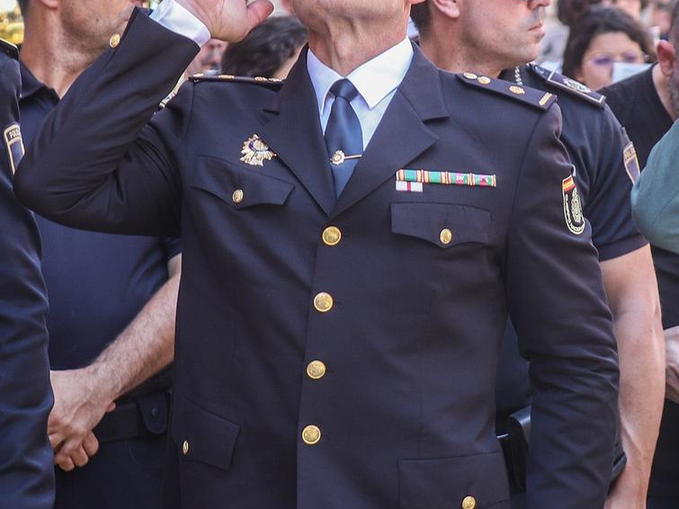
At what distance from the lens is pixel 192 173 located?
12.5 ft

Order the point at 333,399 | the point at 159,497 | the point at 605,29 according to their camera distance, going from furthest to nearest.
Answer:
1. the point at 605,29
2. the point at 159,497
3. the point at 333,399

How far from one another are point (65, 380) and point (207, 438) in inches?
48.5

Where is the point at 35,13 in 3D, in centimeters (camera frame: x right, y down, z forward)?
(-76, -60, 554)

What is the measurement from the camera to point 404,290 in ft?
12.1

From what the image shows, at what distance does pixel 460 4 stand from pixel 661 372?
1.01 meters

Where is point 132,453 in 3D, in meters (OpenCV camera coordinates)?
(-0.47, 0.45, 5.10)

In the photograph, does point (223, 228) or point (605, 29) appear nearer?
point (223, 228)

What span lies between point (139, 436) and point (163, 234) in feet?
3.92

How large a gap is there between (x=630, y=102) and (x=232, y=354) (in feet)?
7.87

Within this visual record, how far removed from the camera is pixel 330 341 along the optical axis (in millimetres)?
3661

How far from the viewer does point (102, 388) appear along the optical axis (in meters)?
4.92

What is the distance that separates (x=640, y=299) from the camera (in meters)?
4.61

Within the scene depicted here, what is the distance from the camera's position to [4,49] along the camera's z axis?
431 centimetres

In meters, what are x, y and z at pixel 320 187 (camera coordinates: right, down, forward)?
(-0.03, -0.11, 3.73)

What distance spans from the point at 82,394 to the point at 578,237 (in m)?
1.49

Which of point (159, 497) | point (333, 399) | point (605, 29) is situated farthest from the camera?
point (605, 29)

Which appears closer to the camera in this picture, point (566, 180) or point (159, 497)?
point (566, 180)

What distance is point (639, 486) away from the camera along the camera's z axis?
449 centimetres

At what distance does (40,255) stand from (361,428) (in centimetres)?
101

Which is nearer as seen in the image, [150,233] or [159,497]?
[150,233]

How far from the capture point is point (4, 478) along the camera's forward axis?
402 cm

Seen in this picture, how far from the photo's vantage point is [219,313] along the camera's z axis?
12.4ft
